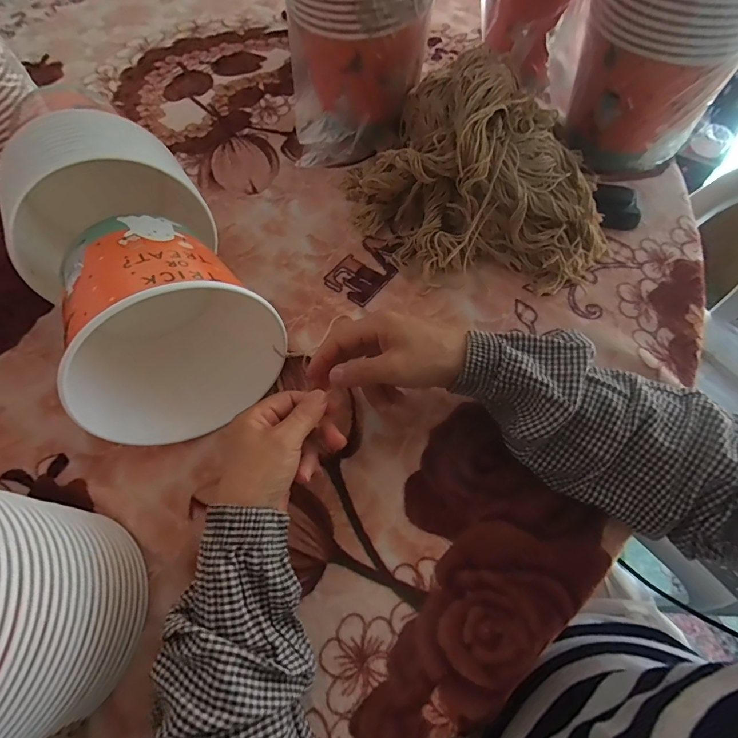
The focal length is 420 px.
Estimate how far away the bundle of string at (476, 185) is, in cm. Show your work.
Endpoints: (405, 107), (584, 279)
Real span ~ 25.7 cm
Span in pixels = sqrt((584 - 405)**2 + (279 - 107)**2) = 248 px
Distance from the camera = focal length * real span / span in pixels = 420 * 25.7 / 248 = 43.5 cm
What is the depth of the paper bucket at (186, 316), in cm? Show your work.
Endpoints: (165, 218), (165, 445)
Real span ~ 19.0 cm
Span in pixels = 445 - 218 = 227 px
Distance from the camera = focal length * real span / span in pixels = 420 * 19.0 / 227 = 35.2 cm
